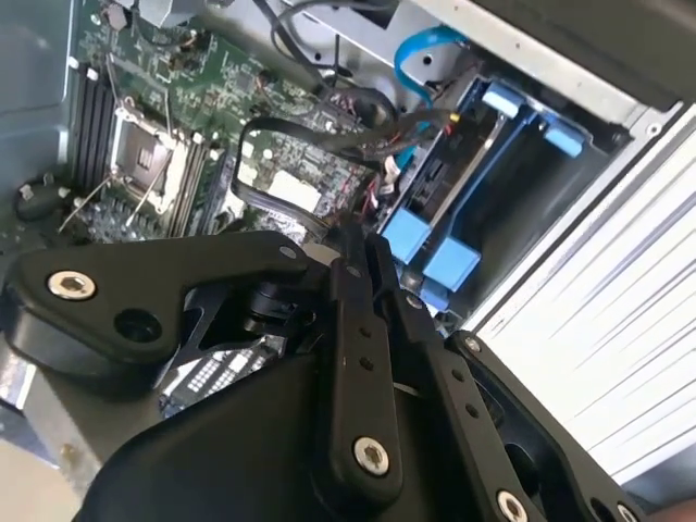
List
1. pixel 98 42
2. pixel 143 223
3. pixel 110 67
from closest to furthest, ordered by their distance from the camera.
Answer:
pixel 110 67 → pixel 98 42 → pixel 143 223

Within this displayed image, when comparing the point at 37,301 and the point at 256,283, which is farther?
the point at 256,283

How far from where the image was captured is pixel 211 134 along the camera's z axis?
0.395 metres

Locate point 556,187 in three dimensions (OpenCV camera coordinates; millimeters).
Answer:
(114, -39, 232)

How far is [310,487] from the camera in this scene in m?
0.063

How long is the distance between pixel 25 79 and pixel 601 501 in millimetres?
491

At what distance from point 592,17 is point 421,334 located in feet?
0.438

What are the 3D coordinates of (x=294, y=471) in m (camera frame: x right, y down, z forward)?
(-0.008, 0.032, 0.065)

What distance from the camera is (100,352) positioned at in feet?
0.210

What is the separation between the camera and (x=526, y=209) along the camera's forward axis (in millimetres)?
263

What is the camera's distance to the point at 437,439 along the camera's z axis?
80mm

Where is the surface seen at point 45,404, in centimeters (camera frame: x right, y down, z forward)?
(-4.7, 2.3, 6.6)

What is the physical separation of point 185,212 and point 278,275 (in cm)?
35.9

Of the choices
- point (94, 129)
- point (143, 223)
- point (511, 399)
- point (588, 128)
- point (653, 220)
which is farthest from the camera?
point (143, 223)

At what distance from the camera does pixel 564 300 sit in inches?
15.27

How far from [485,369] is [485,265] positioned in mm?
171

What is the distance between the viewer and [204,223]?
0.438 meters

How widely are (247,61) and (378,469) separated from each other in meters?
0.363

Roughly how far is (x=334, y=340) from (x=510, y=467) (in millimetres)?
39

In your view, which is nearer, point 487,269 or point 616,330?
point 487,269

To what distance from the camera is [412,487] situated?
0.229ft

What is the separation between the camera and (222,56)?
0.361 metres

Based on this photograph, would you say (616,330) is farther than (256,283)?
Yes
